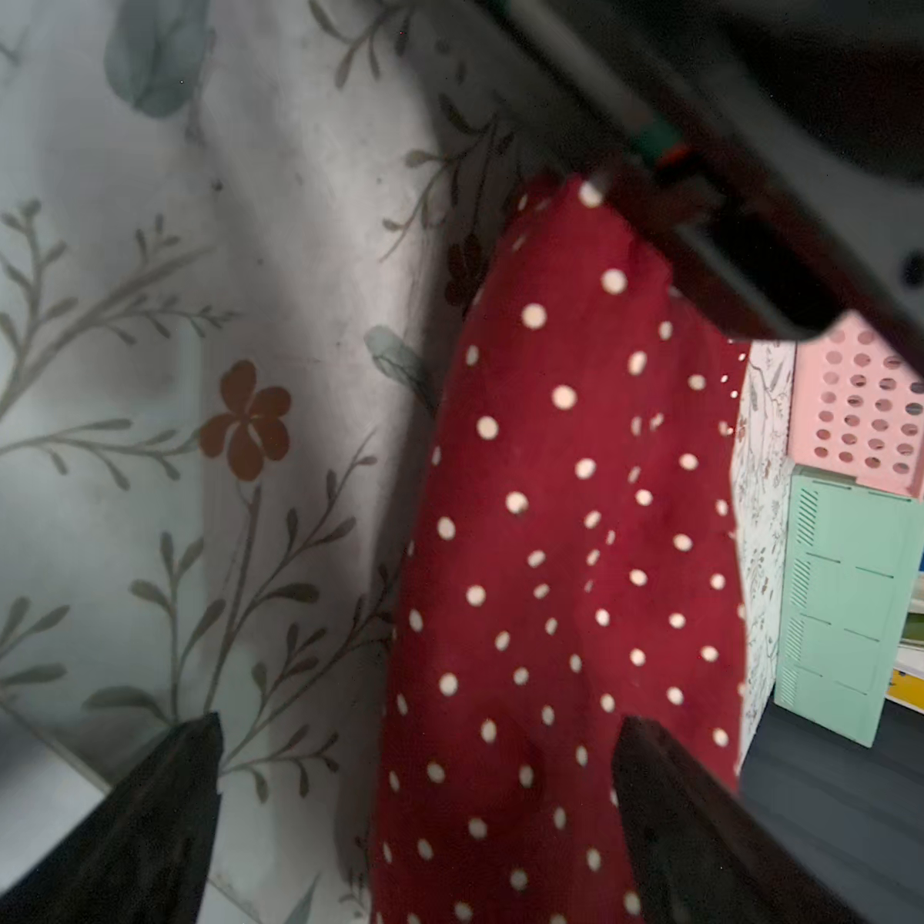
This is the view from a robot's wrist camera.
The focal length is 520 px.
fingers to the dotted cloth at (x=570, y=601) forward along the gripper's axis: 19 millimeters
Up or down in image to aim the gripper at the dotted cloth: up
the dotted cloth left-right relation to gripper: right
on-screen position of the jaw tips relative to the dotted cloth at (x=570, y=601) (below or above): below
